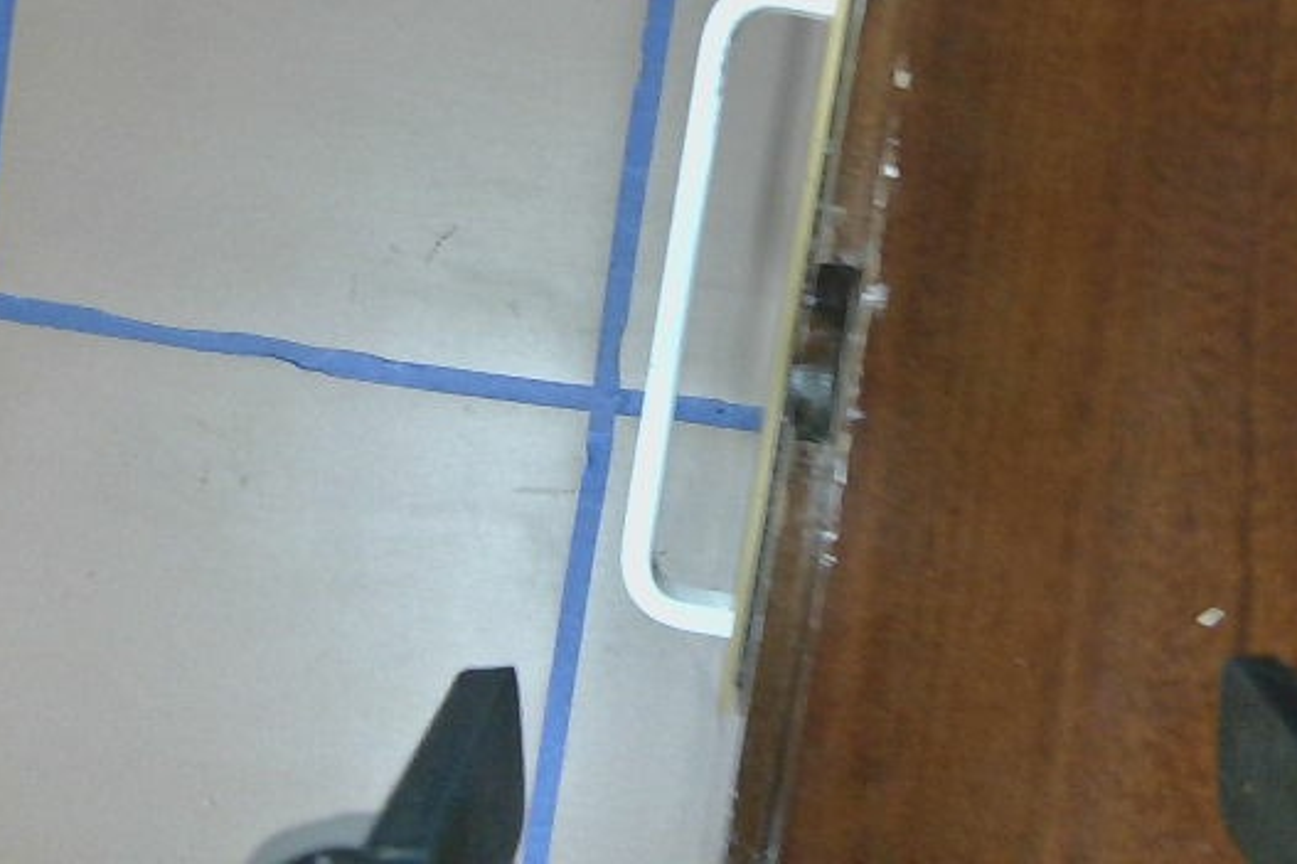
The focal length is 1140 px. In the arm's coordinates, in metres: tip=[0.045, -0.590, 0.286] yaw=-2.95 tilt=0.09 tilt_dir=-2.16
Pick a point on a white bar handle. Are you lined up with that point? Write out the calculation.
White bar handle: at (705, 611)
Where the gripper would land: (812, 535)
Error right in the picture ~ -0.024 m
Error up in the picture ~ -0.033 m
Picture right, in the arm's axes = (cos(yaw), sin(yaw)) = (cos(-2.95), sin(-2.95)) = (-0.982, -0.190)
Picture up, in the arm's axes = (-sin(yaw), cos(yaw)) = (0.190, -0.982)
Move = error right * picture right + error up * picture up = -0.024 * (-0.982, -0.190) + (-0.033) * (0.190, -0.982) = (0.017, 0.037) m
Goal = tip + move = (0.045, -0.590) + (0.017, 0.037) = (0.062, -0.553) m
Distance to move = sqrt(0.017**2 + 0.037**2) = 0.041 m
Lined up (within 0.02 m)? 0.041 >= 0.02, so no
